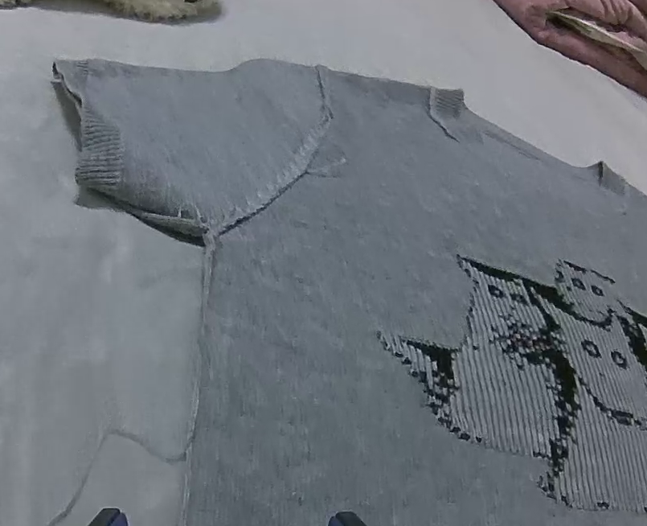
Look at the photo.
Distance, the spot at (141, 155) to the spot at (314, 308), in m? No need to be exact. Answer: 0.11 metres
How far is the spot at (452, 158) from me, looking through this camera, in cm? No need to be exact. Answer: 41 centimetres
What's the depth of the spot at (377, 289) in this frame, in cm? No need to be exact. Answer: 28 centimetres
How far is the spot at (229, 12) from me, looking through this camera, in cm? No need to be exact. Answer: 51 centimetres
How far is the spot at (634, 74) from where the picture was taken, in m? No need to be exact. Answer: 0.92 metres
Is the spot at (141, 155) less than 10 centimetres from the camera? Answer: no
